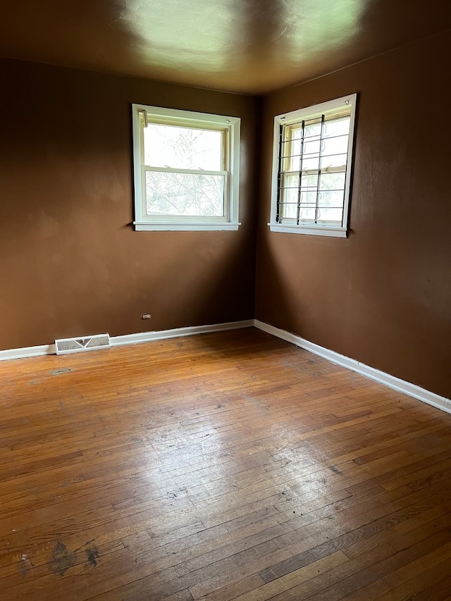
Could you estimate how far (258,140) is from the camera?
4719 mm

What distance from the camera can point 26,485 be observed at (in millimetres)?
2137

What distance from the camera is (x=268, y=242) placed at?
4746mm

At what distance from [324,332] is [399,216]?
1313mm

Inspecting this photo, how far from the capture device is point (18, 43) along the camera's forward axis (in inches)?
123

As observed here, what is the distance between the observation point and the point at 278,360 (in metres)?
3.97

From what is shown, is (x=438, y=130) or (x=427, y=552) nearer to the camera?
(x=427, y=552)

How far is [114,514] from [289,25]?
299cm

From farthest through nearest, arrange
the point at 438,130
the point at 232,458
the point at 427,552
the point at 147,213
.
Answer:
the point at 147,213, the point at 438,130, the point at 232,458, the point at 427,552

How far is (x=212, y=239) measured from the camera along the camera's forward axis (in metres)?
4.66

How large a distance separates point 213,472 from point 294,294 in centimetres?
249

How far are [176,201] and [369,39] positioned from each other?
2257 millimetres

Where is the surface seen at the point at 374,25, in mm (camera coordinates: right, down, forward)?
(943, -1738, 2703)

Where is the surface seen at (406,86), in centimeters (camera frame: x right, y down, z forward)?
(129, -153, 305)

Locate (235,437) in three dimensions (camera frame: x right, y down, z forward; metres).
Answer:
(0.06, 0.84, 2.61)

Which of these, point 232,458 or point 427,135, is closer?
point 232,458

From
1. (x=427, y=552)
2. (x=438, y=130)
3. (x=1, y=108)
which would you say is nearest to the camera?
(x=427, y=552)

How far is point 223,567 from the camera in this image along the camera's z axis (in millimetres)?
1658

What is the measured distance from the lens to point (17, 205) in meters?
3.71

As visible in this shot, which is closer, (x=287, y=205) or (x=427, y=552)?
(x=427, y=552)

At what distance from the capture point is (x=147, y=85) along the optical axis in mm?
4035

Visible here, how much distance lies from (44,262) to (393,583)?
3.53 metres

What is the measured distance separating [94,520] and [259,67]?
3512mm
